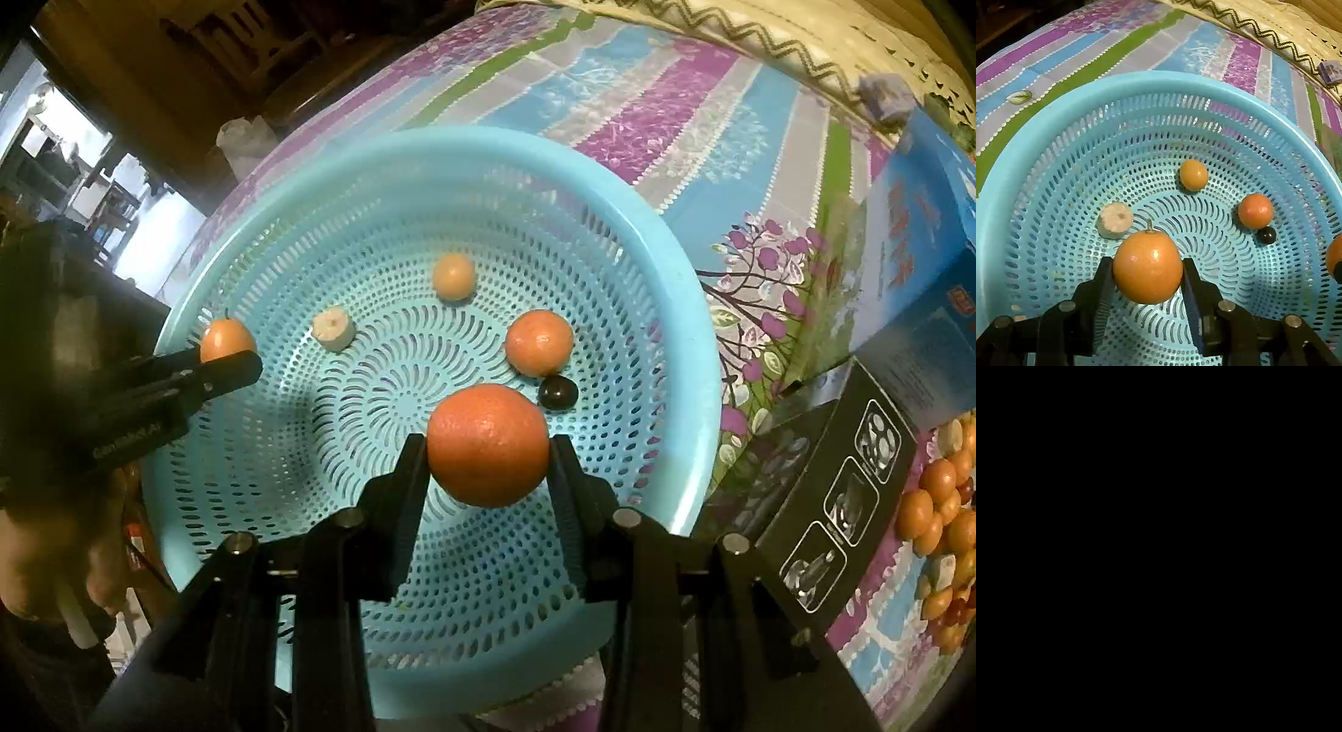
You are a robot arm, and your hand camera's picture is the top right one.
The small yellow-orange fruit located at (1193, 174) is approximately 0.03 m in width.
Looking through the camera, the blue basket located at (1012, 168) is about 0.13 m away.
